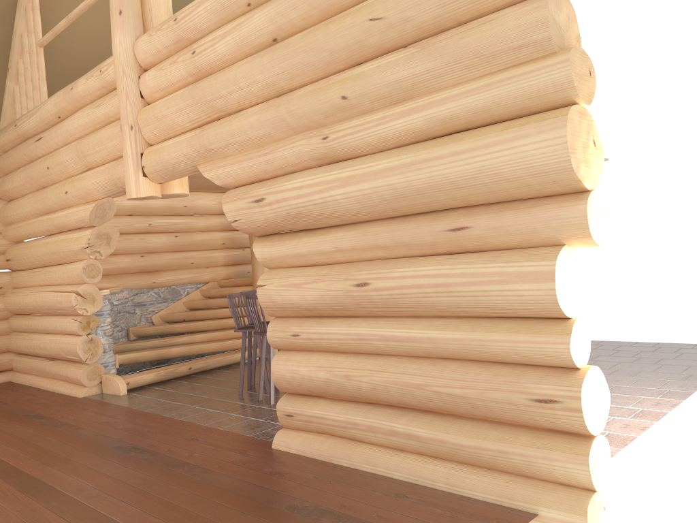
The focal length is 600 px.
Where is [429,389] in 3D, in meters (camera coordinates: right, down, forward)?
(0.57, 0.91, 4.28)

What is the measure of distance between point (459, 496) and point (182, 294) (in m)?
8.35

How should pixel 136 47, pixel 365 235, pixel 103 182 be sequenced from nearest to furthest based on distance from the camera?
pixel 365 235 < pixel 136 47 < pixel 103 182

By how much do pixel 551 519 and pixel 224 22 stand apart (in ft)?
17.1

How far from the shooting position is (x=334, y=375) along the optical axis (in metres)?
4.96

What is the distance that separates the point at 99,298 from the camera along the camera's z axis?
29.2 feet

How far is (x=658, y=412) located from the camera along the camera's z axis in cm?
556

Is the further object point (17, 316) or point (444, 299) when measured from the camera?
point (17, 316)

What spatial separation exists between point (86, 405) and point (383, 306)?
5419 millimetres

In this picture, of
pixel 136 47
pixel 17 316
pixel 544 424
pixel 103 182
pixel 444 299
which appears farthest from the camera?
pixel 17 316

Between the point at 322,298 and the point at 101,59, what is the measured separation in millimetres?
8610

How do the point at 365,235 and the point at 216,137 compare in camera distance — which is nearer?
the point at 365,235

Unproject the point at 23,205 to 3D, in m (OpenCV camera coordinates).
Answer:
(-5.33, -0.91, 9.90)

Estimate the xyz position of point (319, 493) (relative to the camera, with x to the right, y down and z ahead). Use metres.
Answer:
(-0.21, 1.67, 4.34)

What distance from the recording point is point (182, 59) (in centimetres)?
643

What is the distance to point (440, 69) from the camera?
162 inches

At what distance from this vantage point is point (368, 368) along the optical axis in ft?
15.5

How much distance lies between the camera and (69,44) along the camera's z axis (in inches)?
421

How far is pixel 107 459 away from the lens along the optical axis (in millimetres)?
5613

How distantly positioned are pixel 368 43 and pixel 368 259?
1662mm

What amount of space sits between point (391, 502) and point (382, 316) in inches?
54.1

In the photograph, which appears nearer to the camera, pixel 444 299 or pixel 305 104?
pixel 444 299

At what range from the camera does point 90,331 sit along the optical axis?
8813 millimetres
